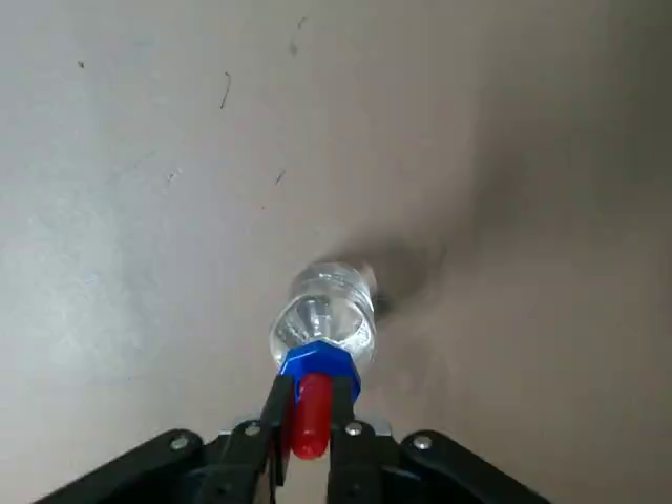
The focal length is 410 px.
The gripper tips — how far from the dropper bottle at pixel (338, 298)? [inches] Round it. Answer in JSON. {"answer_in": 3}
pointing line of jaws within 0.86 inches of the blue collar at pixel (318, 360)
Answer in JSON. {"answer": true}
